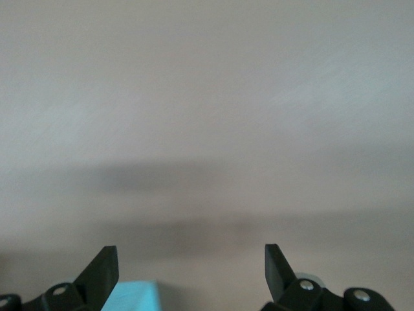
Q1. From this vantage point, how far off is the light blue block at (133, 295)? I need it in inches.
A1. 10.1 in

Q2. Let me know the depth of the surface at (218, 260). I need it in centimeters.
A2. 26.4 cm

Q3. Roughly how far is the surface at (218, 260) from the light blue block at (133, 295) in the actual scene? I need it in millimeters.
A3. 95 mm

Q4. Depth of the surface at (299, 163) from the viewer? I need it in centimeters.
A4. 24.5 cm

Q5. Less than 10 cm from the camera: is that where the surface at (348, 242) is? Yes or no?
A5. No

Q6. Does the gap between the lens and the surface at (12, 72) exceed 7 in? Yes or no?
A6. Yes

